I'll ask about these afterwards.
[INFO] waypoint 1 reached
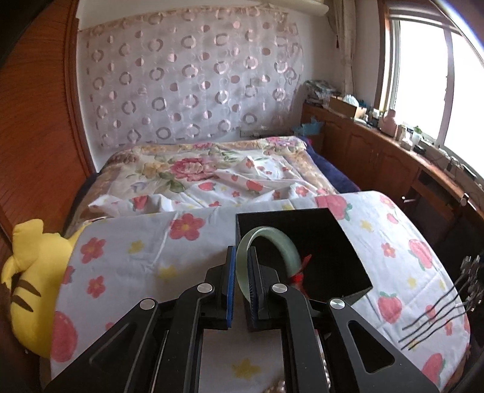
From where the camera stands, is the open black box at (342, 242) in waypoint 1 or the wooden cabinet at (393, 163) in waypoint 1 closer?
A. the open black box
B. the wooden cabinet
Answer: A
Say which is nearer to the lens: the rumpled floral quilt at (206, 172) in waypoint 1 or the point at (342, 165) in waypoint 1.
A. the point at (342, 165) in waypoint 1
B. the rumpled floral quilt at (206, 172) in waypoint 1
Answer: B
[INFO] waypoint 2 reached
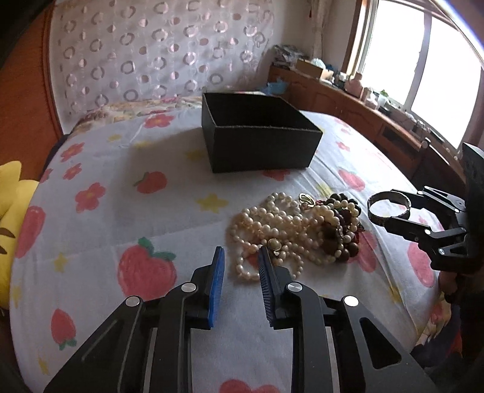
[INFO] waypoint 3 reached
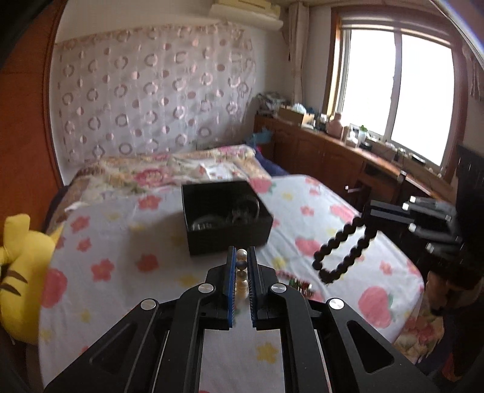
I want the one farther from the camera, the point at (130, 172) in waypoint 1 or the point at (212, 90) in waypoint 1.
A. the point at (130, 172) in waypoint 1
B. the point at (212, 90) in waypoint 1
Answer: B
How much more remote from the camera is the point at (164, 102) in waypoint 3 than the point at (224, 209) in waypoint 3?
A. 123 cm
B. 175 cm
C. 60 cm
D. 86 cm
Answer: A
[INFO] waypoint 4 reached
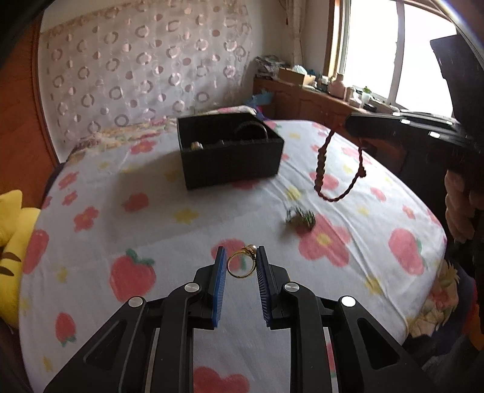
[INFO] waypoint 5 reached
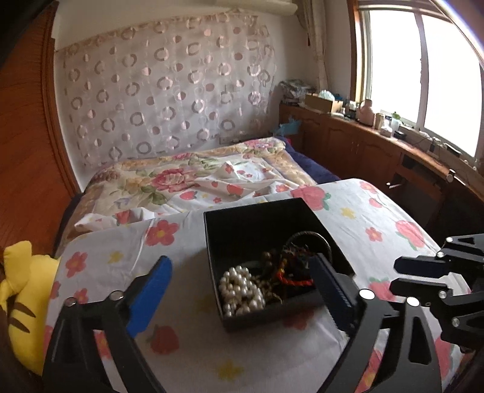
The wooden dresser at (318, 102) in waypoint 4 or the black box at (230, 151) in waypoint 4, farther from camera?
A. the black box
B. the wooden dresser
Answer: B
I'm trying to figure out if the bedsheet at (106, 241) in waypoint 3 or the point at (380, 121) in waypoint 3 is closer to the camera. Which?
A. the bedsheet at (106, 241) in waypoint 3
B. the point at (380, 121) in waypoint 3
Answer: A
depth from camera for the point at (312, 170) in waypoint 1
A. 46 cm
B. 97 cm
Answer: B
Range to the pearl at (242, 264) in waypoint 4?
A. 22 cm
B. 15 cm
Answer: B
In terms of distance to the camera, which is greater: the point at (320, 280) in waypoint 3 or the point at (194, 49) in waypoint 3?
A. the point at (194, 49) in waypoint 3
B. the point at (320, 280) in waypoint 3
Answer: A
